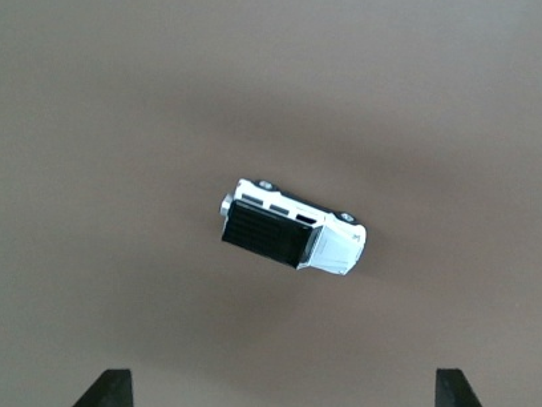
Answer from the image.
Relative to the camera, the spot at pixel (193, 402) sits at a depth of 57.8 cm.
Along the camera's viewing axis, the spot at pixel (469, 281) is 47.8 cm out.
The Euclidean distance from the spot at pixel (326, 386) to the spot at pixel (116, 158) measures 31.3 cm.
